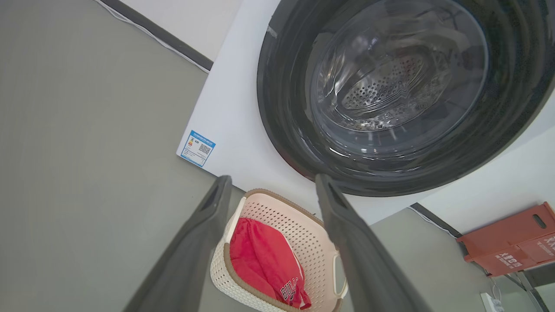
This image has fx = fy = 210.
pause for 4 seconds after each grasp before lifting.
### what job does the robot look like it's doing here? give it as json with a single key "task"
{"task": "moving laundry between a basket and a washing machine"}

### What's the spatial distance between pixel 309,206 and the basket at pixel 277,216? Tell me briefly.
Close to 117 mm.

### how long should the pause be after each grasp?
the pause should be 4 seconds.

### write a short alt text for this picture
a gripper's view of a front-loading washer with a basket holding red cloth on the floor beside it.

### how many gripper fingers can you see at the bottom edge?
two fingers

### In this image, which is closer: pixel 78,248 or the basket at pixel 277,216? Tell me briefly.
Pixel 78,248 is in front.

